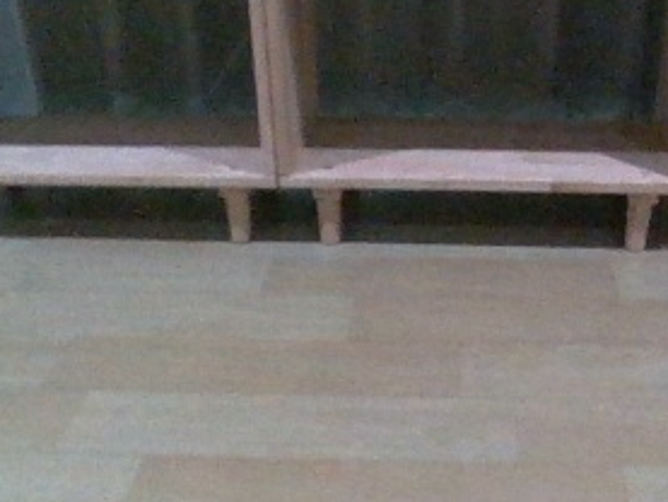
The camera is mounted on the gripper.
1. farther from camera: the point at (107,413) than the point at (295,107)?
No.
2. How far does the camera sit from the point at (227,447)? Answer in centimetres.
97.9 cm.
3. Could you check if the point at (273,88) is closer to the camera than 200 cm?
Yes.
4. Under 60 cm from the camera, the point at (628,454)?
No.
